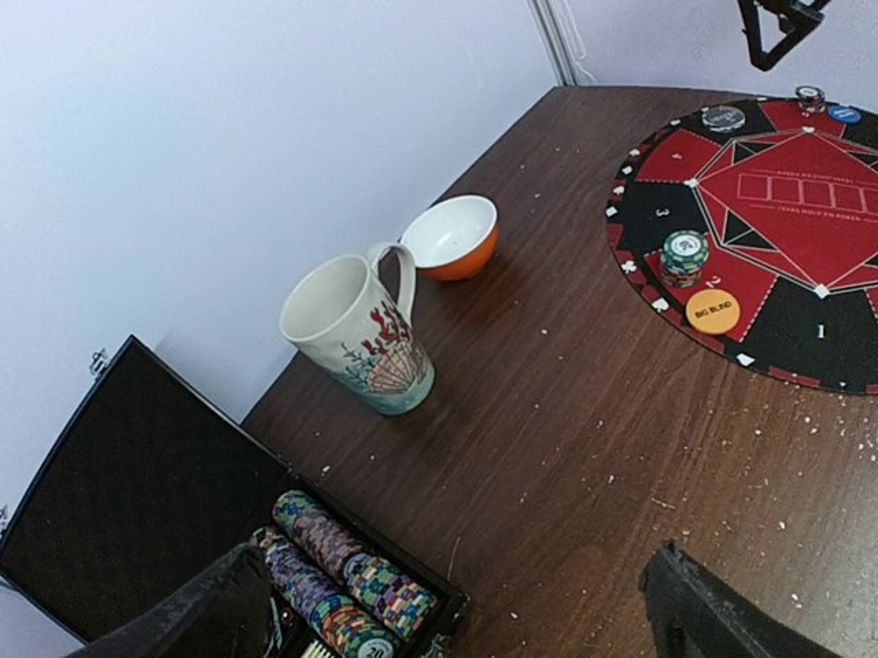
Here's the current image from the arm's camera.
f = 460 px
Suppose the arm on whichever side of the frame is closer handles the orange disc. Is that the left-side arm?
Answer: No.
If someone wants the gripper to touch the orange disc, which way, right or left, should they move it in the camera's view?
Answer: Right.
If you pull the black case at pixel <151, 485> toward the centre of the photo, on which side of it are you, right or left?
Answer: Right.
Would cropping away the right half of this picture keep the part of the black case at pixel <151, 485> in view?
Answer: Yes.
